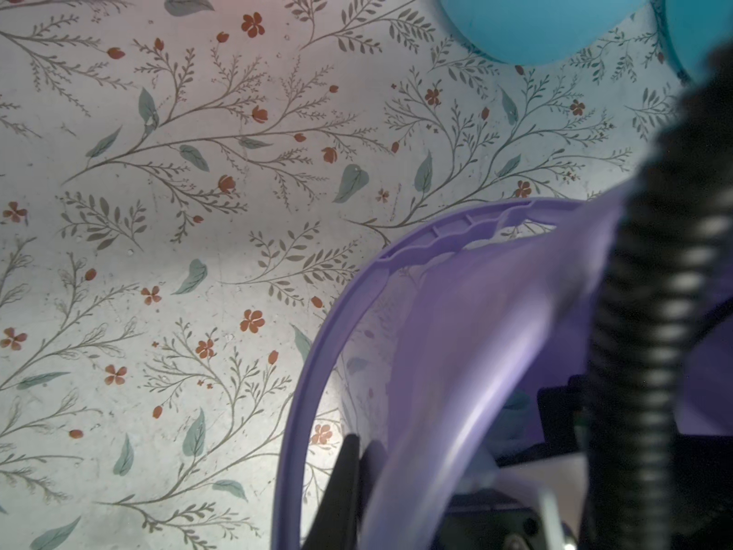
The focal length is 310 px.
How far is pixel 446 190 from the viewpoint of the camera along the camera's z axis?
25.1 cm

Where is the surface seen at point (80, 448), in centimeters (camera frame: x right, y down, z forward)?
(-19.0, 10.8, 20.6)

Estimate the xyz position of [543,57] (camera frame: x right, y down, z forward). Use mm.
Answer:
(137, -157, 237)

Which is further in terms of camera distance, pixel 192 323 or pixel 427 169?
pixel 427 169

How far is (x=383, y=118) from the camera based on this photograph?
0.241m

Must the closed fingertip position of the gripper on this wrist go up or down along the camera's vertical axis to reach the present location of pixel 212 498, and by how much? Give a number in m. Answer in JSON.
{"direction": "down", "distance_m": 0.099}

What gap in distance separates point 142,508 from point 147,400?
70 millimetres

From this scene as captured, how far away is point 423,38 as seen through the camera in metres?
0.247

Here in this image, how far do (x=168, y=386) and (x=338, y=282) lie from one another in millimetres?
136

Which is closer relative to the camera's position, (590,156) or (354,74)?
(354,74)

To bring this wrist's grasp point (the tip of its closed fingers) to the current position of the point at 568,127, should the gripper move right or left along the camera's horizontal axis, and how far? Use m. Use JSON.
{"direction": "right", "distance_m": 0.178}

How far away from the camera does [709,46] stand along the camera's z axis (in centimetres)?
25.6

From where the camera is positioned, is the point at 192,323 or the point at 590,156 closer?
the point at 192,323

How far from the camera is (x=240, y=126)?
22.2cm

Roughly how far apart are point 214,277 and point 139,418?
0.102 m

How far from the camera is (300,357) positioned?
230mm

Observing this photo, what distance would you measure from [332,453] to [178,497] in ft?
0.359

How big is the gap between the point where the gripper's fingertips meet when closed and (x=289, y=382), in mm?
148

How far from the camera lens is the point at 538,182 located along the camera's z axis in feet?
0.872

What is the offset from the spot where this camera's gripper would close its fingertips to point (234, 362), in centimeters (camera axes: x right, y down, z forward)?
(-9.5, 0.8, 12.7)

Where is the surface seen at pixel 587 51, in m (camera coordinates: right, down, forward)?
(0.197, -0.188, 0.274)

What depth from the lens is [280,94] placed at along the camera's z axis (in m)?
0.227

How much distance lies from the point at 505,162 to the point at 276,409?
0.260m

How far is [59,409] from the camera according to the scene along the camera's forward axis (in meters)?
0.203

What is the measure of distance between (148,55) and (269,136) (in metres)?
0.092
